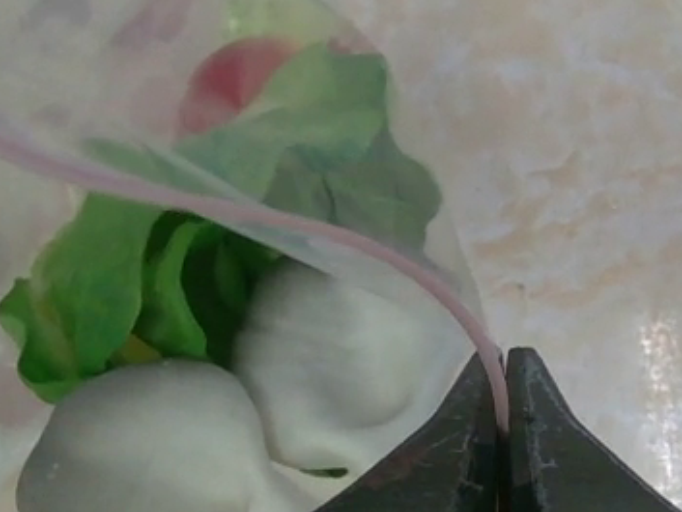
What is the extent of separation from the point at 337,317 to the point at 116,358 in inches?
1.94

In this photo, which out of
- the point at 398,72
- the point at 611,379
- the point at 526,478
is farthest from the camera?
the point at 398,72

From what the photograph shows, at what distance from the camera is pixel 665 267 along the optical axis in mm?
387

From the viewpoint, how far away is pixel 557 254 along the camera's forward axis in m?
0.397

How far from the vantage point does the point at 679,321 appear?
0.384 metres

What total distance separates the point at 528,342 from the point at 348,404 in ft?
0.705

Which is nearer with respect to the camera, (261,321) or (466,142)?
(261,321)

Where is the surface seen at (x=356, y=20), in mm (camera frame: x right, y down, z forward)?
(9, -118, 425)

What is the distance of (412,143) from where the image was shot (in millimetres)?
414

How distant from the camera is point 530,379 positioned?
0.396ft

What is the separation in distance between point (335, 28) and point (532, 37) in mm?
98

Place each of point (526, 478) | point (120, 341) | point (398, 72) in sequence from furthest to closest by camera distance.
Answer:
1. point (398, 72)
2. point (120, 341)
3. point (526, 478)

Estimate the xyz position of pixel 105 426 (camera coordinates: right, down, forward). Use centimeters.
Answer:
(-5.0, 3.7, 19.8)

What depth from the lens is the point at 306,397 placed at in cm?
20.1

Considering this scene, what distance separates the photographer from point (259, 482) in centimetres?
19.5

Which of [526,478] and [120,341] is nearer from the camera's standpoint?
[526,478]

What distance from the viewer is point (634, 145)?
1.297ft

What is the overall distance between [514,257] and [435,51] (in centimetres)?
11.1

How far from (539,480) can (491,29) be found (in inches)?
14.16

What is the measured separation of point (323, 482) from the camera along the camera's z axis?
0.203 metres

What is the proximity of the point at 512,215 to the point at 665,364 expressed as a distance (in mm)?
104

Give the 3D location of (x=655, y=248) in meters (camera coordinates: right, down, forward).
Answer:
(0.153, -0.004, 0.389)

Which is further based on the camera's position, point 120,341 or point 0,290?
point 0,290
